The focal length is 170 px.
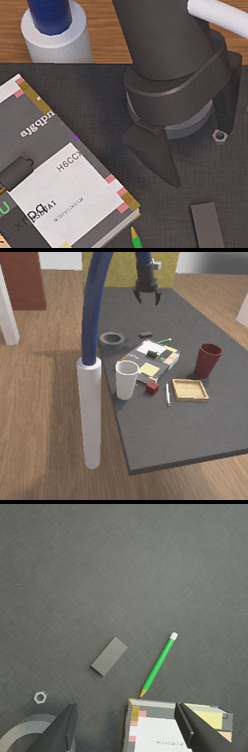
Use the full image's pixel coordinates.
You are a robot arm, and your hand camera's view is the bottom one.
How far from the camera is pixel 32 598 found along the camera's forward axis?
0.880 feet

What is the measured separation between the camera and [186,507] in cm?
32.9

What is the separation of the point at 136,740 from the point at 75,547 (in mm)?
316

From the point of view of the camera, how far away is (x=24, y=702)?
254 millimetres

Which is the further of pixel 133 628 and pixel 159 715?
pixel 133 628

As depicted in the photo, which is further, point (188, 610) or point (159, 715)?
point (188, 610)

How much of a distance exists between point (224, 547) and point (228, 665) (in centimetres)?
21.8

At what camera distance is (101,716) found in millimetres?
272

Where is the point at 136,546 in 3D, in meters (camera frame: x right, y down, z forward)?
(0.022, -0.144, 0.306)

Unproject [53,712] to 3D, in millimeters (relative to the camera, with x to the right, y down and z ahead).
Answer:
(-109, 131, 260)

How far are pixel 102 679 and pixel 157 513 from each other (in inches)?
12.13

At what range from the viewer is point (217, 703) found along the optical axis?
1.006ft

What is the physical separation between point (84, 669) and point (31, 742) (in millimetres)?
130

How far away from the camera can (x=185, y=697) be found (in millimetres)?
298

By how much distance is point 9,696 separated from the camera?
0.25m

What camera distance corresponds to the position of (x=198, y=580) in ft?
1.05

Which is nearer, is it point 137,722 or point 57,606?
point 137,722
